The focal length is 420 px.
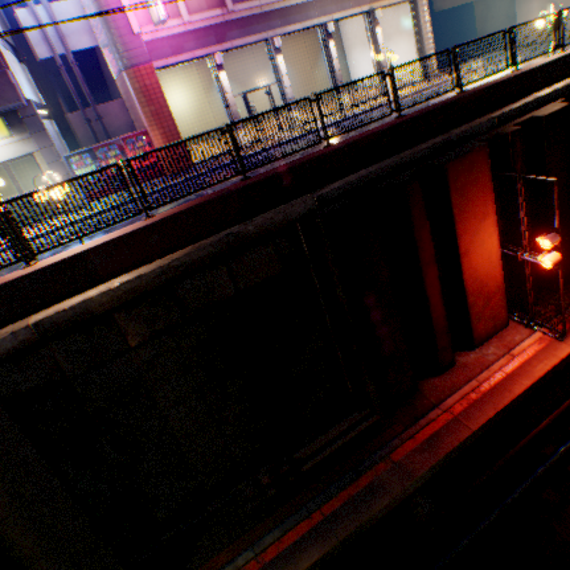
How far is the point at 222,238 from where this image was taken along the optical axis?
9020mm

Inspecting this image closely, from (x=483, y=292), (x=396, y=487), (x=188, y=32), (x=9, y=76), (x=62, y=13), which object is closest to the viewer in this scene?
(x=396, y=487)

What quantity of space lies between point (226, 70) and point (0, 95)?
1350 centimetres

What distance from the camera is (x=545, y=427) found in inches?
448

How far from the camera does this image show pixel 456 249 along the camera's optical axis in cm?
1109

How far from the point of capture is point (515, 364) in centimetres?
1174

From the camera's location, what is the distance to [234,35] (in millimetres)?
17443

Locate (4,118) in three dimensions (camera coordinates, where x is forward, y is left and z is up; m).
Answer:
(15.73, 10.14, 6.17)

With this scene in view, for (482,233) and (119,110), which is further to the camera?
(119,110)

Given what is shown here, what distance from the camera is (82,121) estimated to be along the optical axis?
2079 centimetres

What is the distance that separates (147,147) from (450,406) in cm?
1558

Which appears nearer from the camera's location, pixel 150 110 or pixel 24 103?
pixel 24 103

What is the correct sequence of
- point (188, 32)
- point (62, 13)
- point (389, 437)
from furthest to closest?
1. point (62, 13)
2. point (188, 32)
3. point (389, 437)

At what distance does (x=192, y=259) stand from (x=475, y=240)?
298 inches

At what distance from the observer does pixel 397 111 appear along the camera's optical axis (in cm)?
1058

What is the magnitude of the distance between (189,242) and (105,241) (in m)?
1.60

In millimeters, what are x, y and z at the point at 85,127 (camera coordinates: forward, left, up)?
(20945, 9747, 7863)

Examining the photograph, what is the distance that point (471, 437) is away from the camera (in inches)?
420

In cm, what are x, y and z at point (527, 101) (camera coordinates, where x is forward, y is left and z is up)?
(1129, -714, 542)

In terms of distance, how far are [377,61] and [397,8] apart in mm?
3882

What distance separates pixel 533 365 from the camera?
37.7ft

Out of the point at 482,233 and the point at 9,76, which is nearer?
the point at 482,233

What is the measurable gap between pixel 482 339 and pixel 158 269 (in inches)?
380
